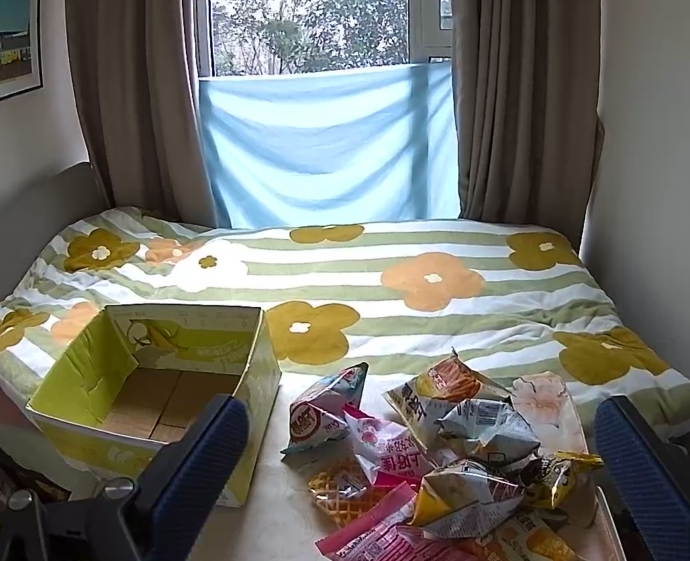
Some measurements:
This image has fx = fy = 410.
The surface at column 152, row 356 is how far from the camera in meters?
About 0.62m.
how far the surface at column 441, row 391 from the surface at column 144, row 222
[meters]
About 1.48m.
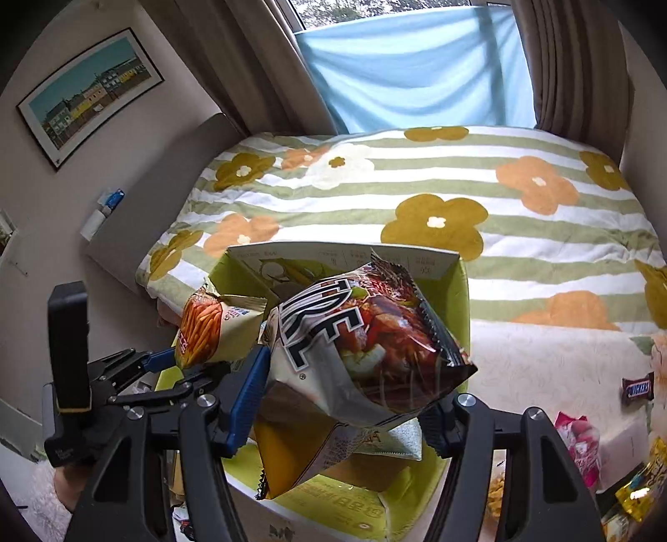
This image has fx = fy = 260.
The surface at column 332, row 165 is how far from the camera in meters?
About 0.90m.
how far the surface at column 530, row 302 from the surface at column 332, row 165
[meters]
About 0.80m.
